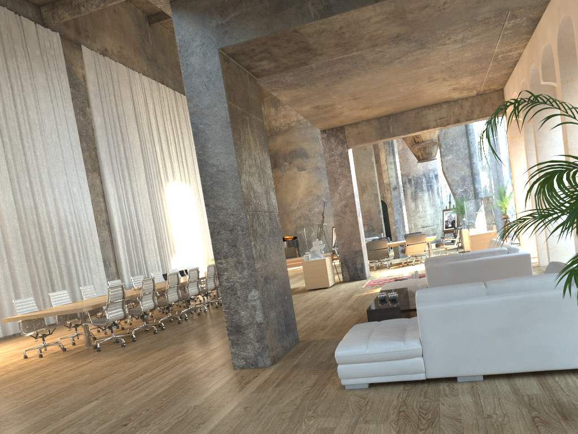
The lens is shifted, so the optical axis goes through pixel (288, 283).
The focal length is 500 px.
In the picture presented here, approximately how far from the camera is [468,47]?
26.0ft

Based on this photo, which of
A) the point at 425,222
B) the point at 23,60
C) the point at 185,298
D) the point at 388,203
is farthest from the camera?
the point at 425,222

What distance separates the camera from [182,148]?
22.1 metres

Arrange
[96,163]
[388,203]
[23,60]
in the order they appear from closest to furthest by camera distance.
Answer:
[23,60]
[96,163]
[388,203]

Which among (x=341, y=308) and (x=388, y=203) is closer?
(x=341, y=308)

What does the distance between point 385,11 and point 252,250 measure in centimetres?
261

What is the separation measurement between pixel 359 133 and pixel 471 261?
253 inches

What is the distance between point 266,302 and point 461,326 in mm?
2231

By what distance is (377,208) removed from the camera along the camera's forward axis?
62.5ft

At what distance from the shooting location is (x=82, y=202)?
50.4 feet

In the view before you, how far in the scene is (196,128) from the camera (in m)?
5.13

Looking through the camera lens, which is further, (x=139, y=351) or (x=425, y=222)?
(x=425, y=222)

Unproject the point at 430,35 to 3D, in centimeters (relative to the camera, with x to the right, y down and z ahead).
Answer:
(205, -358, 716)

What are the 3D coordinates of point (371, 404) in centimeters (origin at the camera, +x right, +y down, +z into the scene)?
(60, 88, 362)

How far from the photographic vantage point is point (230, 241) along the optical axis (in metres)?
5.18

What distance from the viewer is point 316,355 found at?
5394mm

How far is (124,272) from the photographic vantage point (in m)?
16.9

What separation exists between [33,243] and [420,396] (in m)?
12.5

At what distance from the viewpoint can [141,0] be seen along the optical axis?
1967cm

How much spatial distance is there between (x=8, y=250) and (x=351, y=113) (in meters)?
9.05

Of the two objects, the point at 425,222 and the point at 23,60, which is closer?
the point at 23,60

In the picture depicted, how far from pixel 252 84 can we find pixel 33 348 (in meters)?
5.99

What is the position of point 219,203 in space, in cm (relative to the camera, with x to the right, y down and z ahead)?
(-72, -84, 516)
